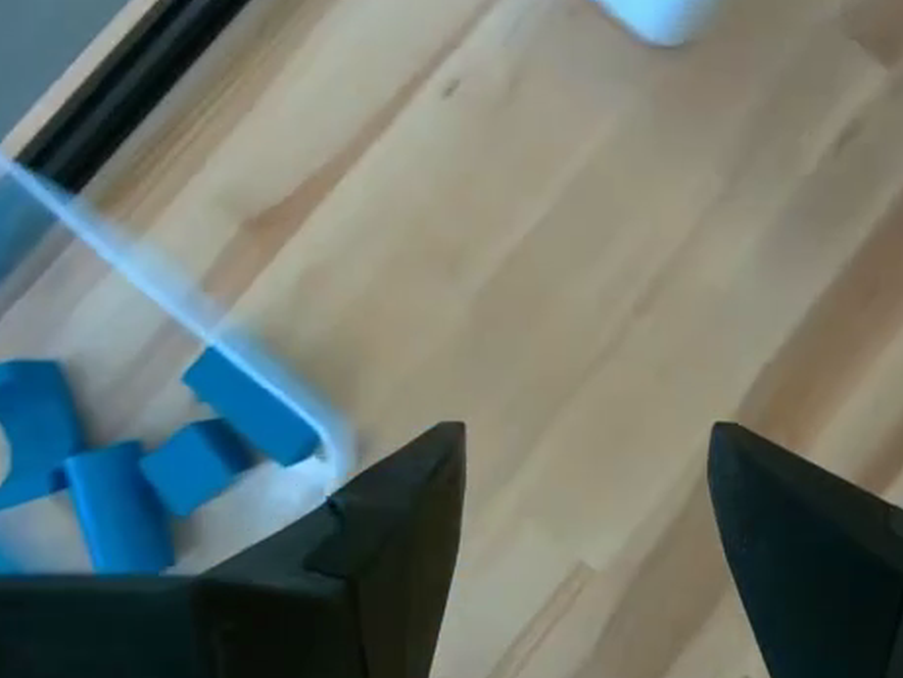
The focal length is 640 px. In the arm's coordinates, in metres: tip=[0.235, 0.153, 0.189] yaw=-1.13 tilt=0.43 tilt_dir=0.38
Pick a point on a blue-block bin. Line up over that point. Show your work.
Blue-block bin: pixel (104, 475)
Spot straight below the gripper: (551, 416)
Gap right in the image ≈ -0.195 m
Gap up in the image ≈ -0.023 m
Image right, in the arm's axes = (cos(yaw), sin(yaw)) = (cos(-1.13), sin(-1.13)) = (0.427, -0.904)
Image up, in the arm's axes = (-sin(yaw), cos(yaw)) = (0.904, 0.427)
Move = gap right * image right + gap up * image up = -0.195 * (0.427, -0.904) + (-0.023) * (0.904, 0.427) = (-0.104, 0.166) m
New position = tip + move = (0.235, 0.153) + (-0.104, 0.166) = (0.131, 0.319) m
Length of the move = sqrt((-0.104)^2 + 0.166^2) = 0.196 m
Already lined up (within 0.02 m)? 0.196 >= 0.02, so no
